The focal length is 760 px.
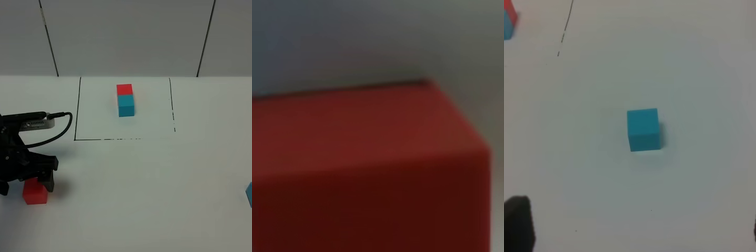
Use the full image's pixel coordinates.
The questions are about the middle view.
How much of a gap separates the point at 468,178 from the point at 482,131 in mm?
31

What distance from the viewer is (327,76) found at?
0.138 metres

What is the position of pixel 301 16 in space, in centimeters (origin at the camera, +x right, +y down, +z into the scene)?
(-1.4, -1.9, 13.5)

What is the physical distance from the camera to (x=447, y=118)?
128 millimetres

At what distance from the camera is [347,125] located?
0.127 meters

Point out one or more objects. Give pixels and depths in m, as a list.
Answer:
- cube [363, 232]: 0.116 m

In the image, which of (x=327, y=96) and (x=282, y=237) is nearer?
(x=282, y=237)

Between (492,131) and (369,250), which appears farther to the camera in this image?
(492,131)

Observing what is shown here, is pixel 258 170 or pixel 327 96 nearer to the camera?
pixel 258 170

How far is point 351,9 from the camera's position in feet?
0.445

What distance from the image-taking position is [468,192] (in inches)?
4.64

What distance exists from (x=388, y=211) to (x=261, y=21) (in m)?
0.043

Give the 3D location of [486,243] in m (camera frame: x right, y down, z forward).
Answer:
(0.017, 0.019, 0.121)

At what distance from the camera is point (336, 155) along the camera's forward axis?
117 mm

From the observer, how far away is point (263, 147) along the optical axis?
12.0 cm

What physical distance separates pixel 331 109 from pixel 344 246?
1.10 inches

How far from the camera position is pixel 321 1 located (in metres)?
0.135
